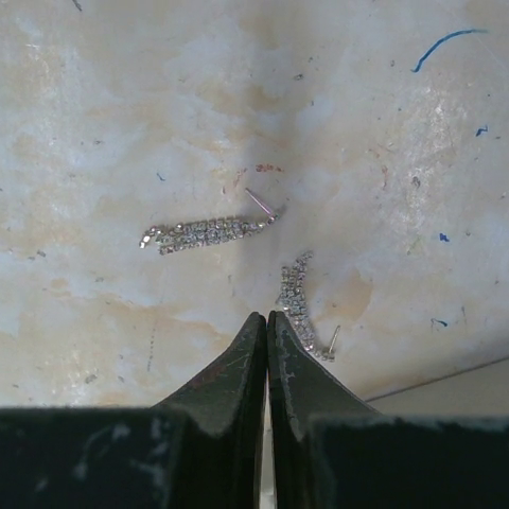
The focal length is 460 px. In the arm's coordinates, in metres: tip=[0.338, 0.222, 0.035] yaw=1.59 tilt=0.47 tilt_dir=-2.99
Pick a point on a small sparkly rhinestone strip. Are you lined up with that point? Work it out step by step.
Small sparkly rhinestone strip: at (291, 299)
Going straight down, the gripper lands at: (272, 294)
Error right in the image ~ 0.007 m
Error up in the image ~ -0.002 m
Image right, in the arm's axes = (cos(yaw), sin(yaw)) = (cos(1.59), sin(1.59)) = (-0.019, 1.000)
Image up, in the arm's axes = (-sin(yaw), cos(yaw)) = (-1.000, -0.019)
Move = error right * image right + error up * image up = 0.007 * (-0.019, 1.000) + (-0.002) * (-1.000, -0.019) = (0.002, 0.007) m
Goal = tip + move = (0.338, 0.222) + (0.002, 0.007) = (0.340, 0.229) m
Distance to move = sqrt(0.002**2 + 0.007**2) = 0.007 m
Lined up (within 0.02 m)? 0.007 < 0.02, so yes
